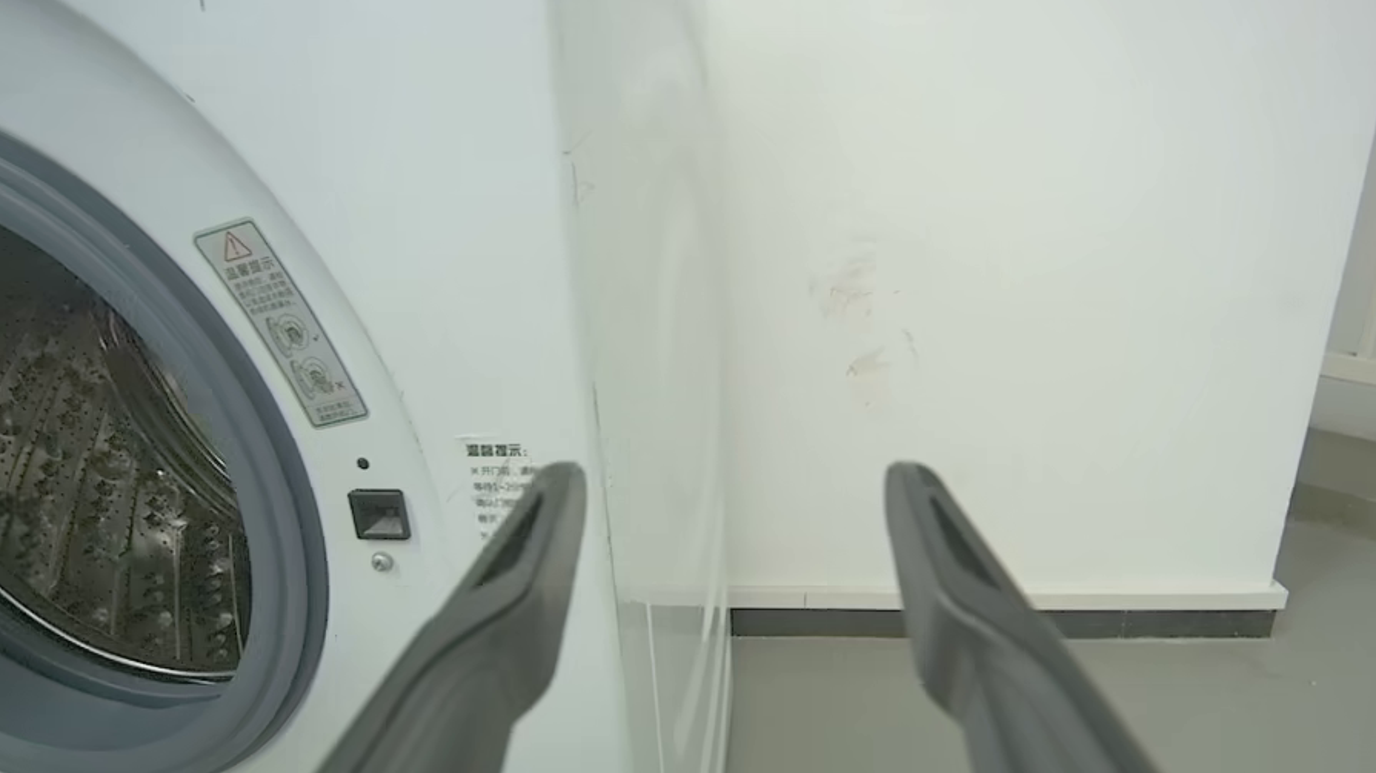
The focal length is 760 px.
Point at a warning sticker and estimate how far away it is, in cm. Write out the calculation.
Position in the image: (240, 255)
Edge pixels: (221, 227), (346, 419)
Apparent span = √((346 − 221)² + (419 − 227)²) = 229 px
True span ≈ 8.1 cm
Depth = focal length × true span / apparent span = 760 × 8.1 / 229 = 26.9 cm
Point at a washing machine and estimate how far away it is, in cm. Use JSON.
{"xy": [226, 171], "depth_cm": 26.2}
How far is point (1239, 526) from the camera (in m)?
0.924
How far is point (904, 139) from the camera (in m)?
0.804
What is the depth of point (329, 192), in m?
0.246
